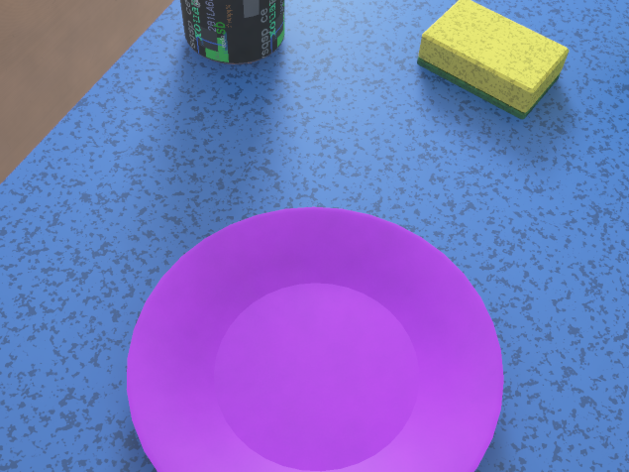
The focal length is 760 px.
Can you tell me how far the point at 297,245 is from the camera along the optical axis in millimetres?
450

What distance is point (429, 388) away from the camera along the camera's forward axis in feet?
1.334

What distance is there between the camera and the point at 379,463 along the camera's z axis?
382 millimetres

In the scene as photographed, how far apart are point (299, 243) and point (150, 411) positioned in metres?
0.129

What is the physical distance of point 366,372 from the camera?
414 mm

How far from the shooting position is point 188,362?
409 mm

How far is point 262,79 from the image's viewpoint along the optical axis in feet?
1.807

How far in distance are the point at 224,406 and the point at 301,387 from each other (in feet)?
0.136

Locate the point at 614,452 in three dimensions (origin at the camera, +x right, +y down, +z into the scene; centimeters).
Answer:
(15.9, 11.5, 39.5)

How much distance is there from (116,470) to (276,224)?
0.522ft

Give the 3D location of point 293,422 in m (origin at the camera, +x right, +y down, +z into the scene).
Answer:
(-0.011, 0.097, 0.396)

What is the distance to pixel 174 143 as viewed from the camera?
512 millimetres

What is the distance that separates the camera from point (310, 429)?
0.394 meters

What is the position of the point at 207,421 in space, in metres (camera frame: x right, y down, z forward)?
(-0.054, 0.094, 0.391)

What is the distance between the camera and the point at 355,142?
518mm

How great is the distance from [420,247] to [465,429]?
0.363ft
